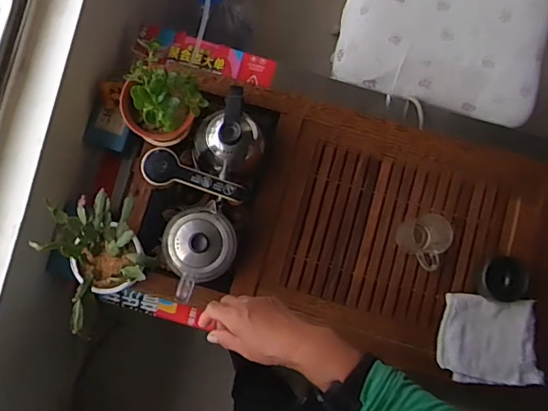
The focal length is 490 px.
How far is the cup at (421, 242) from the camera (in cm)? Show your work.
Opposite edges: (428, 213), (428, 271)
Physical size ≈ 10.9 cm
Apparent size = 271 − 213 = 58 px
Distance = focal length × physical size ÷ apparent size = 490 × 10.9 ÷ 58 = 92.1 cm
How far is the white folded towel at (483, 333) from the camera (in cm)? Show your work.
Opposite edges: (436, 339), (534, 339)
Physical size ≈ 18.1 cm
Apparent size = 534 − 436 = 98 px
Distance = focal length × physical size ÷ apparent size = 490 × 18.1 ÷ 98 = 90.5 cm
